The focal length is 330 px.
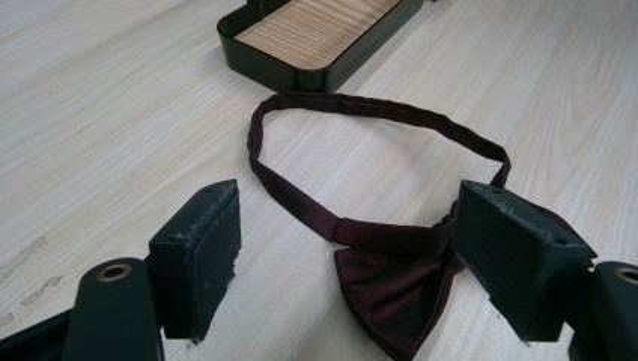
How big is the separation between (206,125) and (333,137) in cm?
8.7

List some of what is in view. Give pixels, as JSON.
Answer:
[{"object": "dark maroon bow tie", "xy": [399, 289]}]

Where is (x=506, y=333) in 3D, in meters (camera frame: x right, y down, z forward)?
(0.090, 0.073, 0.153)

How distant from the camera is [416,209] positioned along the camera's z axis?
19.0cm

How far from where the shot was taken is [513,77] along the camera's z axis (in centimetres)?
26.3

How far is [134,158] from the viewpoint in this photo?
0.672ft

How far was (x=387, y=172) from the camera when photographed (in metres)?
0.205

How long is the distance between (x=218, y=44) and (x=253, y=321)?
0.226 m

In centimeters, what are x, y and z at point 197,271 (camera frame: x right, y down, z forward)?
(-2.5, 1.9, 6.9)

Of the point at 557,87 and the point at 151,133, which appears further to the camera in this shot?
the point at 557,87

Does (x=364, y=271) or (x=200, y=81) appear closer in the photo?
(x=364, y=271)

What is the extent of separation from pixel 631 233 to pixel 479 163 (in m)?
0.089

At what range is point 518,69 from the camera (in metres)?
0.270

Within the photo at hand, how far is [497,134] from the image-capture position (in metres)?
0.226

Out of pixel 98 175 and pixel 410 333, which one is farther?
pixel 98 175

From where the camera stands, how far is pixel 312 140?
0.218 metres

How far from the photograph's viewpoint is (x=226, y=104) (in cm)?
23.5

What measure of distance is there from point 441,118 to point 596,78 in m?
0.178
